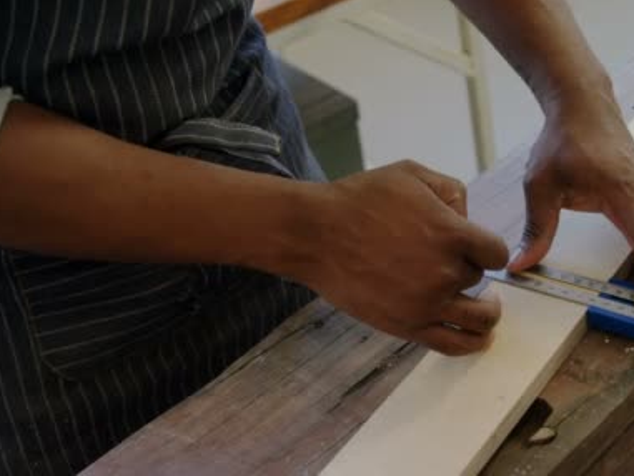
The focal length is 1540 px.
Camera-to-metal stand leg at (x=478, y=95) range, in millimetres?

2397 millimeters

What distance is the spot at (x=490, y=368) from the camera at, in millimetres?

1089 millimeters

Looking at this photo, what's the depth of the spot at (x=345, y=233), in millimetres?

1028 millimeters

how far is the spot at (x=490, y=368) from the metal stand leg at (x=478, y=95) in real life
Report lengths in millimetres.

1342 millimeters

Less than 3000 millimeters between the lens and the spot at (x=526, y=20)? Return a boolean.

True

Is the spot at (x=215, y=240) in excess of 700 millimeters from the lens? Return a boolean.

True

